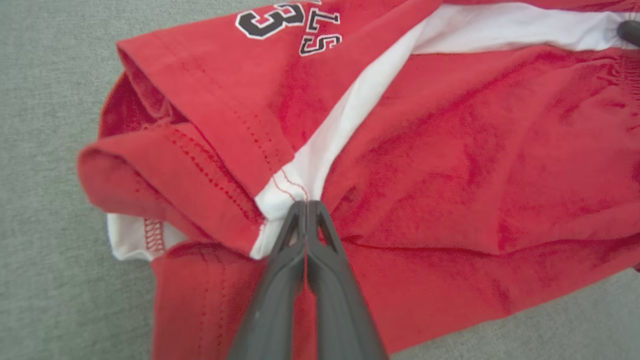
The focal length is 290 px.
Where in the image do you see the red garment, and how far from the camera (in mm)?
(456, 154), 157 mm

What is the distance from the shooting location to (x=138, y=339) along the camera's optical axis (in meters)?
0.086

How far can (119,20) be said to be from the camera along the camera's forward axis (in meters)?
0.150

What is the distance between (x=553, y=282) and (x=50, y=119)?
0.806ft

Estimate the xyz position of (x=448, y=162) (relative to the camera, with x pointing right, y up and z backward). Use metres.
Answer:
(0.066, 0.009, -0.154)

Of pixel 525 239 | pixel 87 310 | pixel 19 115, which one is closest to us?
pixel 87 310

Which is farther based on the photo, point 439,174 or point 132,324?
point 439,174

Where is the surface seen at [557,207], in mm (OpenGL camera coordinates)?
(128, -15, -161)

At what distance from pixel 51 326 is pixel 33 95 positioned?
0.320ft

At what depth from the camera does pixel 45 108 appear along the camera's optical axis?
0.112 m

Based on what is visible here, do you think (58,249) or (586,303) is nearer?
(58,249)

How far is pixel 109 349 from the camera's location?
8.3 cm

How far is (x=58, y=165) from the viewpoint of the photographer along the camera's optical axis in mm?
102

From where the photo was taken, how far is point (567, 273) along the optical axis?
154 millimetres

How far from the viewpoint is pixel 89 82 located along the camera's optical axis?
124 millimetres

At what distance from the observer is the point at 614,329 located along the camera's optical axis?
161 mm

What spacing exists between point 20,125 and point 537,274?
0.801 ft

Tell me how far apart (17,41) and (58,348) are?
146 millimetres
